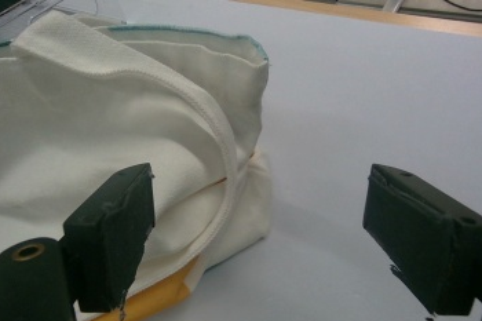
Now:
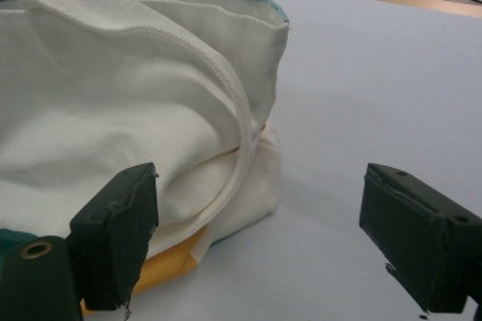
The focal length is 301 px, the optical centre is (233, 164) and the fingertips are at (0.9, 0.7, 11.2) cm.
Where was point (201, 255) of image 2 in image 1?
[195, 283]
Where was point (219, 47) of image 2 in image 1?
[204, 83]
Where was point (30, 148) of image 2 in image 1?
[25, 184]
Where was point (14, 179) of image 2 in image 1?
[10, 214]
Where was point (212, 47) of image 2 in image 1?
[197, 84]
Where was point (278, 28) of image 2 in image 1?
[258, 66]
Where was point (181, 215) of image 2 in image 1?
[171, 248]
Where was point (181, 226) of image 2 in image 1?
[171, 259]
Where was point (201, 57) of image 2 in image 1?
[185, 97]
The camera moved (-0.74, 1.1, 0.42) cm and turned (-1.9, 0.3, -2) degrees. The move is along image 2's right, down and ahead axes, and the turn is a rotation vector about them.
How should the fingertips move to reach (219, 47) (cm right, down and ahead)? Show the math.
Match in image 1: (204, 83)
Lens distortion: small
Corrected for the turn = (204, 83) rotated by (1.9, -0.3, 2) degrees = (205, 71)
Shift in y = 71 - 47 = 24 px
Pixels from centre = 71 - 164 = -93 px
Depth = (focal length × move down - pixels from centre × move ahead) / shift = (301 × 1.1 - (-93) × 0.42) / 24 = (331.1 - (-39.06)) / 24 = 370.16 / 24 = 15.4 cm
Right of the camera = (x - centre x) × depth / focal length = (219 - 233) × 15.4 / 301 = -0.7 cm
Down from the camera = (y - centre y) × depth / focal length = (47 - 164) × 15.4 / 301 = -6.0 cm
From the fingertips = (right, down, depth) - fingertips = (-0.7, -6.0, 15.4) - (0.9, 0.7, 11.2) = (-1.6, -6.7, 4.2) cm
If I closed now, would that point be between the fingertips? no
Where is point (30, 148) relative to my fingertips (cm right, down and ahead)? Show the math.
Match in image 1: (25, 184)
Lens distortion: small
Corrected for the turn = (25, 184) rotated by (1.9, -0.3, 2) degrees = (23, 167)
Shift in y = 167 - 148 = 19 px
Pixels from centre = 167 - 164 = 3 px
Depth = (focal length × move down - pixels from centre × move ahead) / shift = (301 × 1.1 - 3 × 0.42) / 19 = (331.1 - 1.26) / 19 = 329.84 / 19 = 17.4 cm
Right of the camera ≈ -11.9 cm
Down from the camera ≈ -1.0 cm
From the fingertips = (right, down, depth) - fingertips = (-11.9, -1.0, 17.4) - (0.9, 0.7, 11.2) = (-12.8, -1.7, 6.2) cm
If I closed now, would that point be between the fingertips? no
